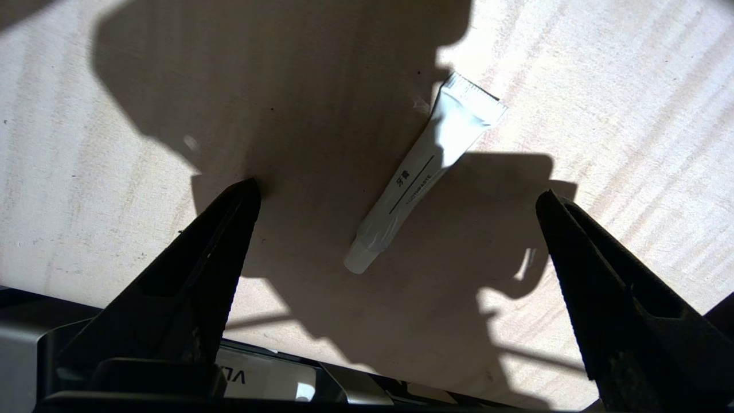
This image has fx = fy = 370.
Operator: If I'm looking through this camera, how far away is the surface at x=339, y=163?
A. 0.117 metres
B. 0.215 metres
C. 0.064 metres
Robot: A
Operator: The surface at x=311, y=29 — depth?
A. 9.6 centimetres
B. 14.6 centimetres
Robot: A
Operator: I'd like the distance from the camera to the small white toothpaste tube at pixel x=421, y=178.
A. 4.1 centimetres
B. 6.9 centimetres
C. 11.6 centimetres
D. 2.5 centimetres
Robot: C
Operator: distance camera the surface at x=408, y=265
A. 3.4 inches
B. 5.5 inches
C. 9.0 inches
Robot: B
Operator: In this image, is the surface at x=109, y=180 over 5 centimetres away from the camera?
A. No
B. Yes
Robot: B
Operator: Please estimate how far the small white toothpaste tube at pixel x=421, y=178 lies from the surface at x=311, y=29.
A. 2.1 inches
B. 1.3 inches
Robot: A
